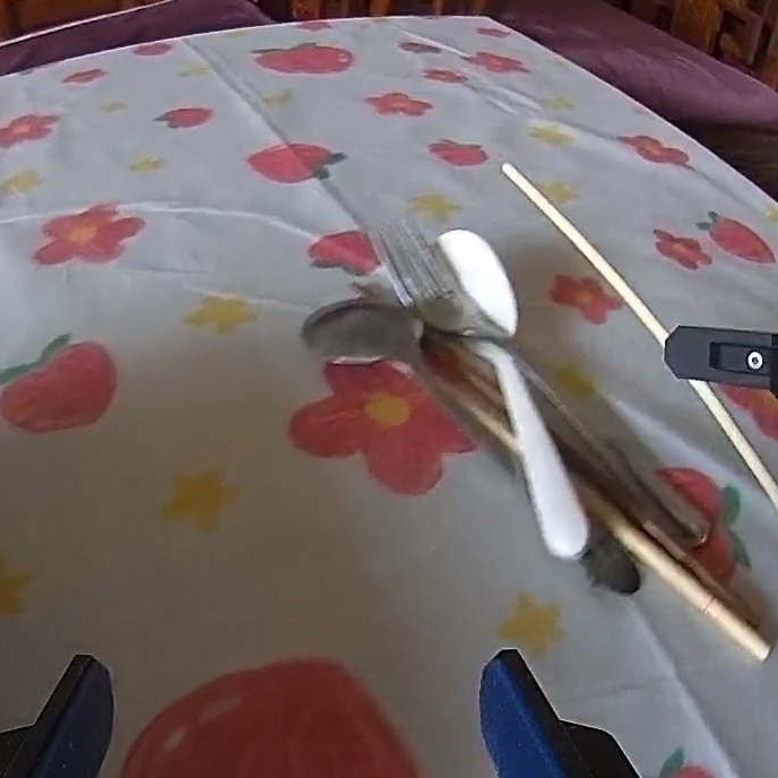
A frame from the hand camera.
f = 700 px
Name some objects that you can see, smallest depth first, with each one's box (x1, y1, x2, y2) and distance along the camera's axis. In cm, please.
- wooden chopstick: [432, 357, 771, 663], 20.2 cm
- wooden chopstick: [426, 334, 755, 626], 26.0 cm
- metal spoon: [303, 296, 711, 554], 27.3 cm
- metal spoon: [302, 300, 641, 595], 27.3 cm
- white plastic spoon: [436, 230, 590, 561], 27.5 cm
- metal fork: [373, 222, 710, 548], 29.9 cm

